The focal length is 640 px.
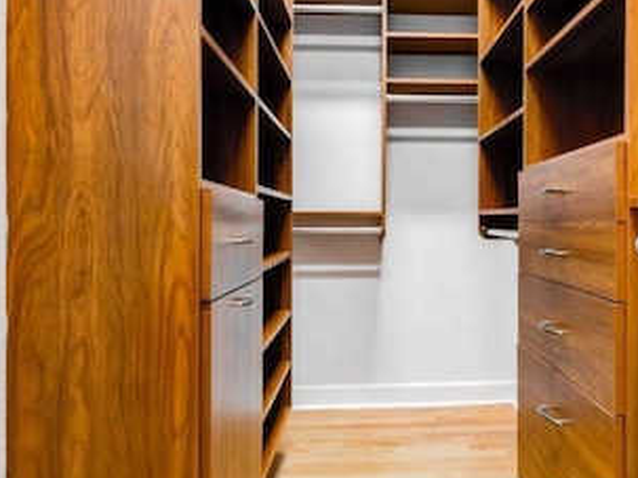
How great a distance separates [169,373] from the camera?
1.18 m

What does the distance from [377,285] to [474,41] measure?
1.23 meters

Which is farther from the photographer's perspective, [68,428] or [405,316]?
[405,316]

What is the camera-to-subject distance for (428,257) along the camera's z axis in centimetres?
307

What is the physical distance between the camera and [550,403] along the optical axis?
4.69ft

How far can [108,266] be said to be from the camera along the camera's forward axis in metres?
1.19

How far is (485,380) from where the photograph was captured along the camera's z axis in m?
3.03

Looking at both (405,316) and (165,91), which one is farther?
(405,316)

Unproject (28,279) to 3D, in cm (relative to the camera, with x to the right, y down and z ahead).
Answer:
(-48, 7, 119)

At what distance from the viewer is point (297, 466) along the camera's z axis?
7.68 ft

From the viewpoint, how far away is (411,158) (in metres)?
3.06

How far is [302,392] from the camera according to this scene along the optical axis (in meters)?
3.11

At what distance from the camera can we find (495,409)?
2907 millimetres

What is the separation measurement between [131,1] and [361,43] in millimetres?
1985

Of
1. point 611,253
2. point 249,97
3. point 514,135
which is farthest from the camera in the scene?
point 514,135

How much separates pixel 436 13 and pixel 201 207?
226 cm

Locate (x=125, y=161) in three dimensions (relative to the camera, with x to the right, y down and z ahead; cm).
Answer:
(-32, -14, 119)

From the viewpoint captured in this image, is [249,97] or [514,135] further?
[514,135]

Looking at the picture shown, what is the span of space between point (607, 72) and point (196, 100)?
1418 mm

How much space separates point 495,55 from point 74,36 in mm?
1817

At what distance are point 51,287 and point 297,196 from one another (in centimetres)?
193

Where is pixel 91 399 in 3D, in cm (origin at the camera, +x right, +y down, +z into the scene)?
(-38, 27, 119)

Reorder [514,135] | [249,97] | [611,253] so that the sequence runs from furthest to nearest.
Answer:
[514,135]
[249,97]
[611,253]
